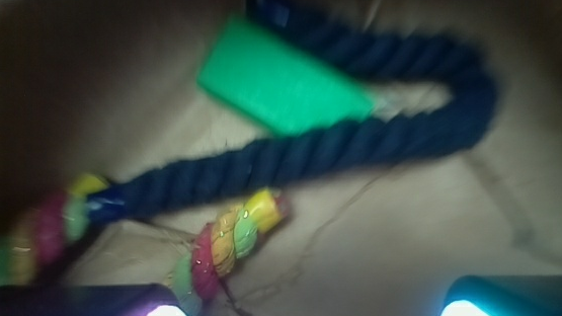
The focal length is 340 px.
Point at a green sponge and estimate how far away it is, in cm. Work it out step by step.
Pixel: (289, 91)
Edge pixels: (266, 125), (306, 54)
Span in pixels = √((306 − 266)² + (125 − 54)²) = 81 px
True span ≈ 2.9 cm
Depth = focal length × true span ÷ span in pixels = 340 × 2.9 ÷ 81 = 12.2 cm
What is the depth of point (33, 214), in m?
0.108
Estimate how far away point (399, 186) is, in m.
0.133
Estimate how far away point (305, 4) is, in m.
0.112
